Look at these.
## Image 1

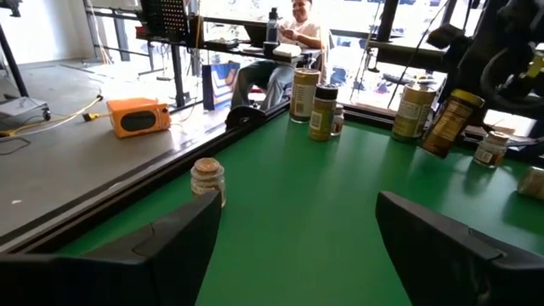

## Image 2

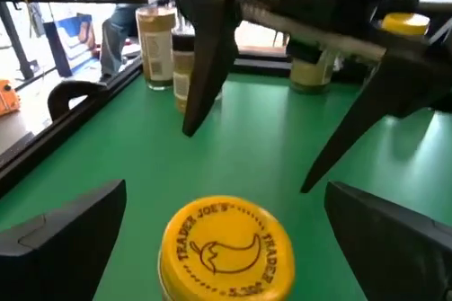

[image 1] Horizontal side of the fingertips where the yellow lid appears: right
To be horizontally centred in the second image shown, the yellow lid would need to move left.
